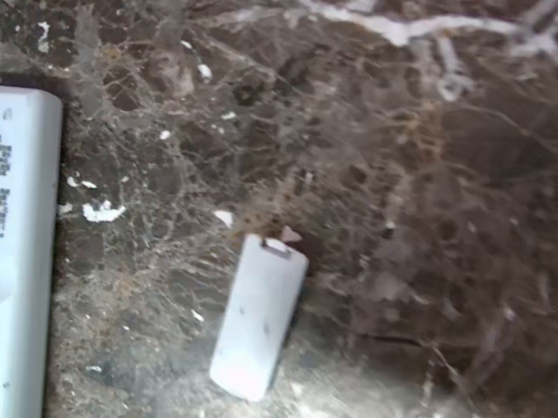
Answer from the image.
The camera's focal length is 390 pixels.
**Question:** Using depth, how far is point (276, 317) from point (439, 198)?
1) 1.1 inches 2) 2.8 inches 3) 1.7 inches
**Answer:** 2) 2.8 inches

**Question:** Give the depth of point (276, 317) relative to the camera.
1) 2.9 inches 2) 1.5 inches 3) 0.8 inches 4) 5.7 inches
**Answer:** 4) 5.7 inches

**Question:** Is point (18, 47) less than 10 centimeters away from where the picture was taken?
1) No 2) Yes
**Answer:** 1) No

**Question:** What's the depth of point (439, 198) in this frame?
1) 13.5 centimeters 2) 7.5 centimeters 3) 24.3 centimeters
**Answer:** 1) 13.5 centimeters

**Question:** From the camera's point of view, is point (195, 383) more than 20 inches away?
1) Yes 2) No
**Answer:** 2) No

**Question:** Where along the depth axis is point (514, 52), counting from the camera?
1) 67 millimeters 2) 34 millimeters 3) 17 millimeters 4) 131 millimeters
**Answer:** 4) 131 millimeters

